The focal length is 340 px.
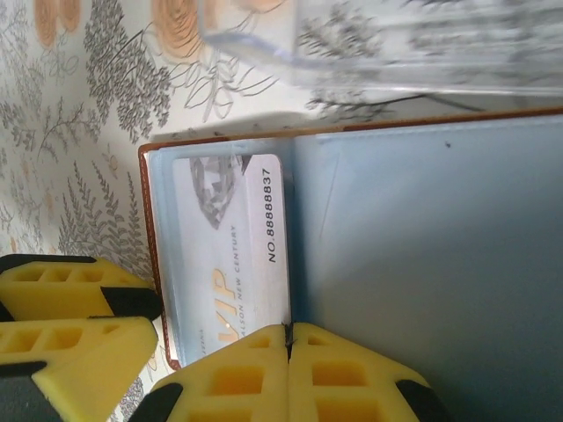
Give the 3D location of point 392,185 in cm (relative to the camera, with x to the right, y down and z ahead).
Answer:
(2.3, -0.5, 7.3)

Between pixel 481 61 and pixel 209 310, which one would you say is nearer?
pixel 481 61

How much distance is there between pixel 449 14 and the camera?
67 millimetres

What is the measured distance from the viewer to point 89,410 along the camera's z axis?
111 millimetres

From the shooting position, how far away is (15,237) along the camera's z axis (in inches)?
14.27

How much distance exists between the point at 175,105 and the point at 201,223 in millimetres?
50

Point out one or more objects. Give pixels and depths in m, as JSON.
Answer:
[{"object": "credit card", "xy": [228, 246], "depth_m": 0.107}]

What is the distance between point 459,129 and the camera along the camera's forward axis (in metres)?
0.063

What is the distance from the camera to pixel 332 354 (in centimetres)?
7.3

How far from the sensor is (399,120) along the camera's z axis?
76 millimetres

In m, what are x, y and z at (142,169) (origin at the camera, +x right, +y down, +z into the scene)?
(-0.057, -0.017, 0.138)

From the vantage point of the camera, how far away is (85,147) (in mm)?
198

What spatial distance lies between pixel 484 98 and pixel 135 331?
0.423 ft

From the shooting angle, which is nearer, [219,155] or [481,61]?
[481,61]

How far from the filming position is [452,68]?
0.068 m

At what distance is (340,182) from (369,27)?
36mm

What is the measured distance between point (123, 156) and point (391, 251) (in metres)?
0.143
